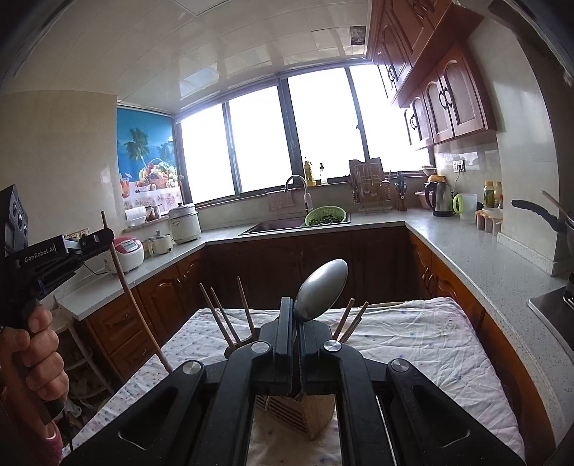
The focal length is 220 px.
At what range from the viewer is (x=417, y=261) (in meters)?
1.032

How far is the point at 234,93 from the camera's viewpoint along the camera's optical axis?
1.895 meters

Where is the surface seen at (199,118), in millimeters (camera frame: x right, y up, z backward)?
(-1069, 1482, -2090)

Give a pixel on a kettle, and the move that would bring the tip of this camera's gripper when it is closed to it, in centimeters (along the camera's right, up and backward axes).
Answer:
[440, 198], offset (94.4, 33.9, -102.7)

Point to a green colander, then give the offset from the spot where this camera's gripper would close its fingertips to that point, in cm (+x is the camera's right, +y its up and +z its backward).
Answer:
(325, 215), offset (25.6, 26.6, -152.2)

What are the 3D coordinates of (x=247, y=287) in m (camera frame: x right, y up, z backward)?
(-0.333, -0.314, -1.641)

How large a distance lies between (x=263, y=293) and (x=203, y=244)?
585 mm

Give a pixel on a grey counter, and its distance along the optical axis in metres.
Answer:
[467,251], 0.620 metres

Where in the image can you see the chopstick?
[131,298]

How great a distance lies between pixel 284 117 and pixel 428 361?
7.180 feet

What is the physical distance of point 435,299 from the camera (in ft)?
1.638

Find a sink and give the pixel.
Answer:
(272, 226)

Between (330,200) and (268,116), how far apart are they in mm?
1085

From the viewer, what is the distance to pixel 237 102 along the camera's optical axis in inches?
77.31

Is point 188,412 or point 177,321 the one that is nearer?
point 188,412

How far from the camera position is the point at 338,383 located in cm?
6.7

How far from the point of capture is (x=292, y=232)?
4.648 ft

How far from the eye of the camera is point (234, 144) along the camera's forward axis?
6.929ft

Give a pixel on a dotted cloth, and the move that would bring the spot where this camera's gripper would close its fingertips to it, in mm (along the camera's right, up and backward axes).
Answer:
(412, 343), offset (255, -170, -255)

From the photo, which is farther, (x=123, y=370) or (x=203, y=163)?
(x=203, y=163)

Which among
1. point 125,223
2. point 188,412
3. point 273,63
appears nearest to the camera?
point 188,412

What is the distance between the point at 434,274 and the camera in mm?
778

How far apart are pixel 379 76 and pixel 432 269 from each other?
1751 mm
